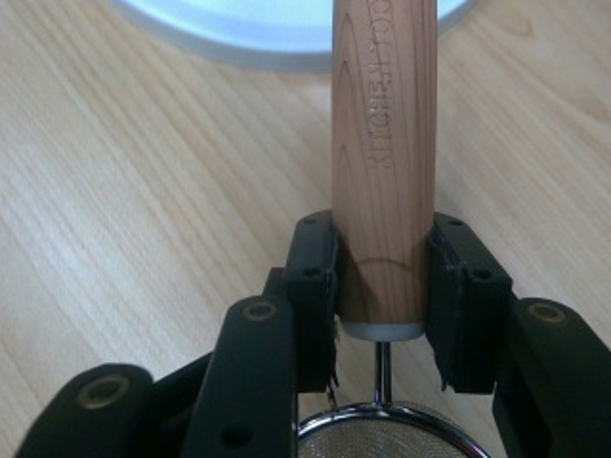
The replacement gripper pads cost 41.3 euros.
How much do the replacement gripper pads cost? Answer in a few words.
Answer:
41.3 euros
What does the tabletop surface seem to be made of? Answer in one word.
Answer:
Wood
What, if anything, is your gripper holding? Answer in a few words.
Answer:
A strainer's wooden handle
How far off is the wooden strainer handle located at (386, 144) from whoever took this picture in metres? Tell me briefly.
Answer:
Somewhere near 0.089 m.
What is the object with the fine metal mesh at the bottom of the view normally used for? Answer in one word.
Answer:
Straining
